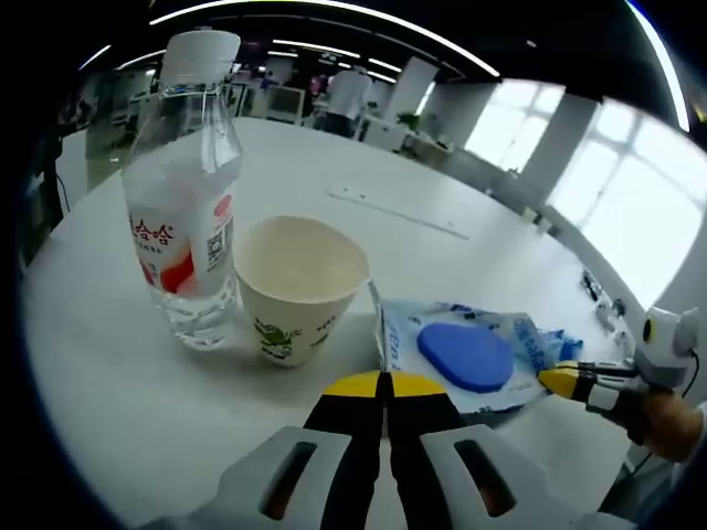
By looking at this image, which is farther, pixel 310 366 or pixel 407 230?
pixel 407 230

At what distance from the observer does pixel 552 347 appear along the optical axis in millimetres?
196

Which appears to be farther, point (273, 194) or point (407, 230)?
point (407, 230)

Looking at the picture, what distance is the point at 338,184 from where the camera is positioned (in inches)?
16.19

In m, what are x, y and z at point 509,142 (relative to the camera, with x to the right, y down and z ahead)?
(2.060, -1.982, 2.781)

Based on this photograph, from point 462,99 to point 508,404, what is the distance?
5.708m

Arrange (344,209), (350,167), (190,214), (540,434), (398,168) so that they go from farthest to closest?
(398,168) → (350,167) → (344,209) → (540,434) → (190,214)

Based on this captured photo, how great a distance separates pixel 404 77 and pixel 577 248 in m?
5.009

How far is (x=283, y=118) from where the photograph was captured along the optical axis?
1974 mm

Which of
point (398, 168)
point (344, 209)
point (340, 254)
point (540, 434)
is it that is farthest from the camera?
point (398, 168)

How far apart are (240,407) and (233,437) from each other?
21 mm

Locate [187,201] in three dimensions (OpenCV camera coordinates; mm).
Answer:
(-71, -26, 64)

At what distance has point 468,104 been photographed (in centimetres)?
368.4

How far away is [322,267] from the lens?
0.464 feet

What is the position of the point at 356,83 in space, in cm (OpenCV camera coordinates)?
(-21.1, -201.2, 190.3)

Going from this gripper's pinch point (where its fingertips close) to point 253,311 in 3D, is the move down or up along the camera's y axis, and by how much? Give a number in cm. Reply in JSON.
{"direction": "up", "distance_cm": 3.1}

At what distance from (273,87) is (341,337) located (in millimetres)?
2754

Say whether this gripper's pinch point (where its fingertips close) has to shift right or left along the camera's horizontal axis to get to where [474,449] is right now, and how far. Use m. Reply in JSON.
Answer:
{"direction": "right", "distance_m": 0.031}

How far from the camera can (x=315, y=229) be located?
138 millimetres

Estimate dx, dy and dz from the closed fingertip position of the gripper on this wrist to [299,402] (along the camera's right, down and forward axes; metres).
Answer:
(-0.047, 0.034, 0.005)

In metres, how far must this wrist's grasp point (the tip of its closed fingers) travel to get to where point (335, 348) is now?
0.056

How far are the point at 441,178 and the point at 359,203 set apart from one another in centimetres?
61.0

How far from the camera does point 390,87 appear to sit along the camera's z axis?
438.8 cm

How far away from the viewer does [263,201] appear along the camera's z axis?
0.283 metres

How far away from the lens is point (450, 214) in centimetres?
52.6

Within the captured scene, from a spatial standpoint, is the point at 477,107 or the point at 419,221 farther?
the point at 477,107

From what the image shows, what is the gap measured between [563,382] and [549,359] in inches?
1.51
